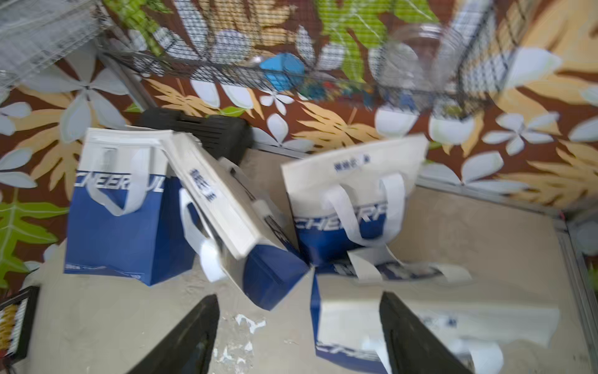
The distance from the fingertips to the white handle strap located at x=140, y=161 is 41.7 cm.
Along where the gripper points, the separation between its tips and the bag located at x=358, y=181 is 20.2 cm.
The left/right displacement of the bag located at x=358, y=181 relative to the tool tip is 8.2 cm right.
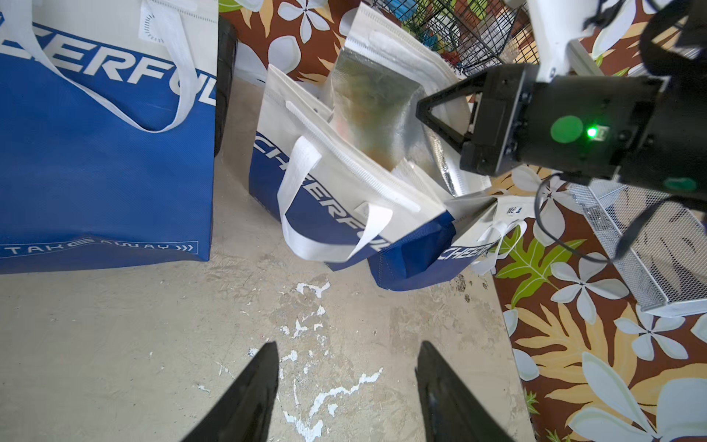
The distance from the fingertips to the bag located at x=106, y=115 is 27.0 cm.
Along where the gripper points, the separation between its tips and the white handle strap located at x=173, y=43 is 20.9 cm.
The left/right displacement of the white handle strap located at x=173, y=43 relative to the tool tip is 16.4 cm left.
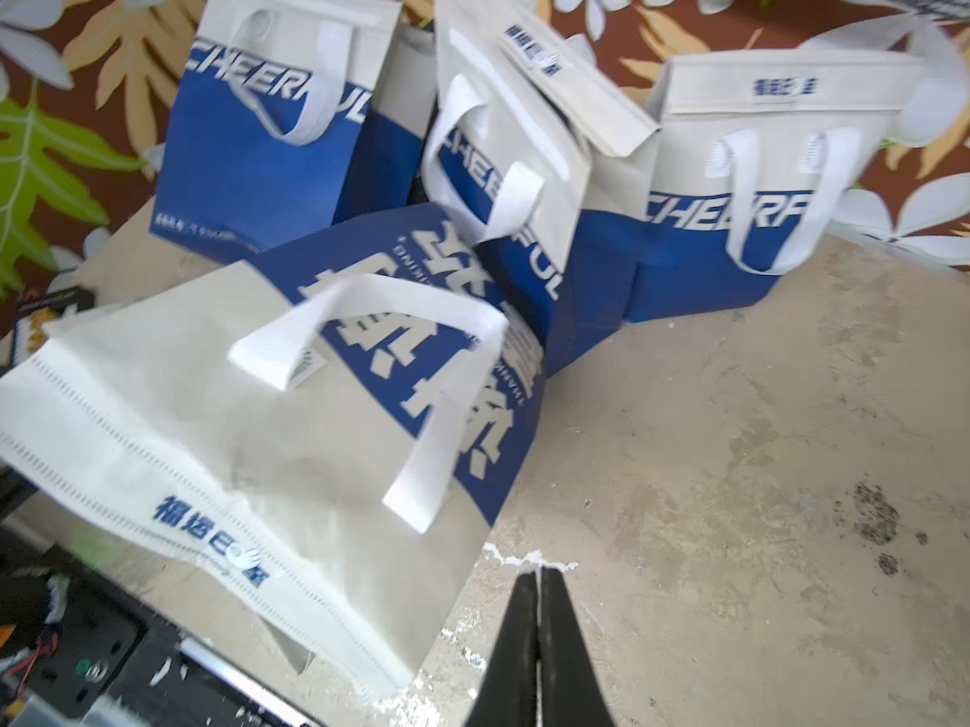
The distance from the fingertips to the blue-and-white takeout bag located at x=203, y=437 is 14.7 cm.
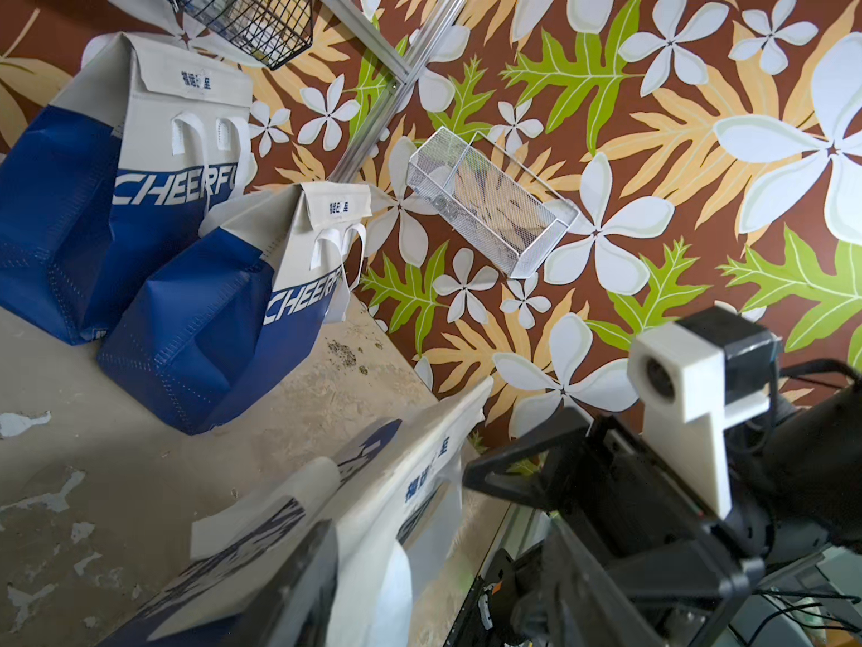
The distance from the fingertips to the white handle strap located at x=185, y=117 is 39.3 cm.
